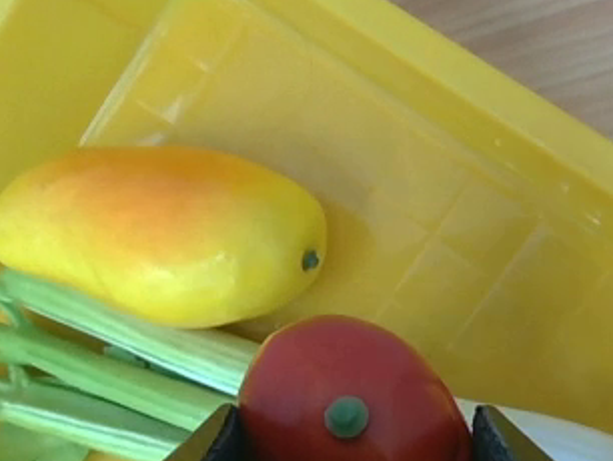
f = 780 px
Prompt: To push the yellow tray at 561,279 off the farther of the photo's left and right edges, which side of it do I poke, left or right?
[A] left
[B] right
Response: [B] right

Prompt: If air were blown at the orange-yellow fruit at 183,235 from the outside inward toward the photo's middle, which way would the orange-yellow fruit at 183,235 be pushed, right or left?
[A] left
[B] right
Response: [B] right

